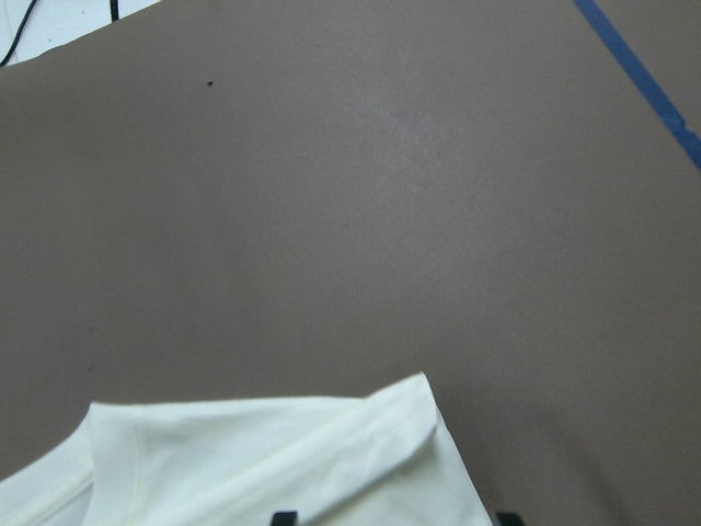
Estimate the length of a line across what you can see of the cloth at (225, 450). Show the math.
True size: about 19.1 cm
Opposite edges: (53, 450), (456, 450)
Size in pixels = 456 - 53 = 403 px
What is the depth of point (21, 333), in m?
0.268
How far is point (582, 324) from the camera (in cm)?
23.1
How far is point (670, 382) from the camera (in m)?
0.219
